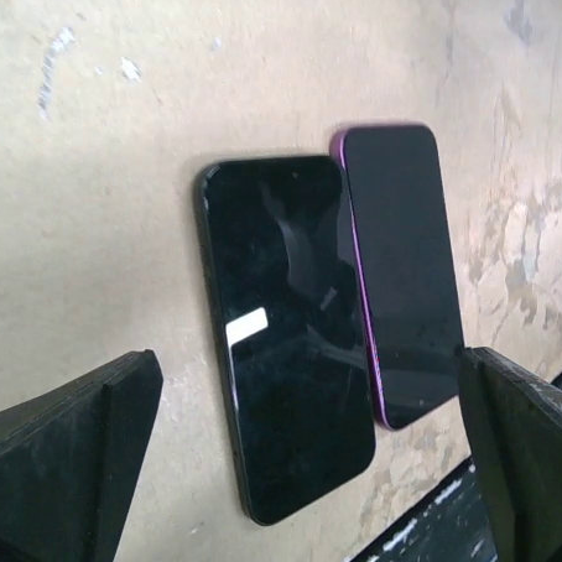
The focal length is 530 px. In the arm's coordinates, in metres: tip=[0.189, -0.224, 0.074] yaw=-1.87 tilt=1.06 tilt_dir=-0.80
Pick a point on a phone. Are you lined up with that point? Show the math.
Phone: pixel (270, 202)
Spot straight below the gripper: (198, 341)
Offset right in the image ≈ 0.025 m
Offset up in the image ≈ 0.055 m
Image right, in the arm's axes = (cos(yaw), sin(yaw)) = (cos(-1.87), sin(-1.87)) = (-0.295, -0.956)
Image up, in the arm's axes = (-sin(yaw), cos(yaw)) = (0.956, -0.295)
Move = offset right × image right + offset up × image up = 0.025 × (-0.295, -0.956) + 0.055 × (0.956, -0.295) = (0.045, -0.040) m
New position = tip + move = (0.189, -0.224) + (0.045, -0.040) = (0.234, -0.264) m
Distance to move = √(0.045² + (-0.040)²) = 0.060 m
Lined up (within 0.02 m)? 0.060 ≥ 0.02, so no
